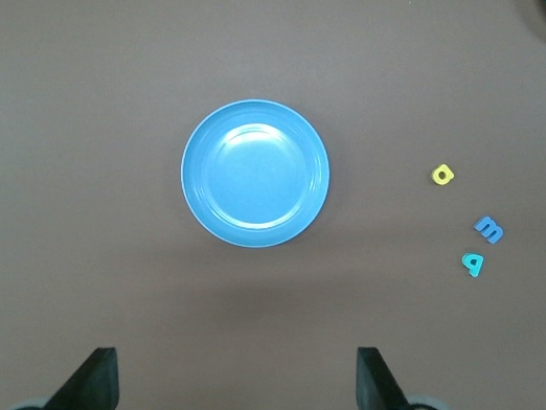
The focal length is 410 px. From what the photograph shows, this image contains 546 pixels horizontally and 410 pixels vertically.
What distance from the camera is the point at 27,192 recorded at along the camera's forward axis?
568 mm

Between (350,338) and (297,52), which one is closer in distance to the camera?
(297,52)

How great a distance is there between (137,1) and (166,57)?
3.21 inches

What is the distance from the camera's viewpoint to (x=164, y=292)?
0.586m

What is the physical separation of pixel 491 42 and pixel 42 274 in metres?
0.705

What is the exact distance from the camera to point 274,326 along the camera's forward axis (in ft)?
1.943

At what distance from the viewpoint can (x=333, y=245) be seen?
576 millimetres

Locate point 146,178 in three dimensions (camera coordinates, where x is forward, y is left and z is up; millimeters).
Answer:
(565, 177, 38)

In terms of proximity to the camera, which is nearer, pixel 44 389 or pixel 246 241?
pixel 246 241

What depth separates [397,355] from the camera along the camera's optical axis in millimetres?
597

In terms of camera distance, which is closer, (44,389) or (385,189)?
(385,189)

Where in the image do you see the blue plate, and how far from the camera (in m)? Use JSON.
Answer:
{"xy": [255, 172], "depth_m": 0.558}

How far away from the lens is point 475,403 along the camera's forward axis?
23.90 inches

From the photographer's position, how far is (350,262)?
57.9 cm

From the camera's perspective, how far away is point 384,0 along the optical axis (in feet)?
1.749

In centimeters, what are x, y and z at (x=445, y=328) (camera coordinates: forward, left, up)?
(59.2, -25.0, -18.0)

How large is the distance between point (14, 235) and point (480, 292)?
67.8 centimetres

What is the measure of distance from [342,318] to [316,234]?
0.130 metres
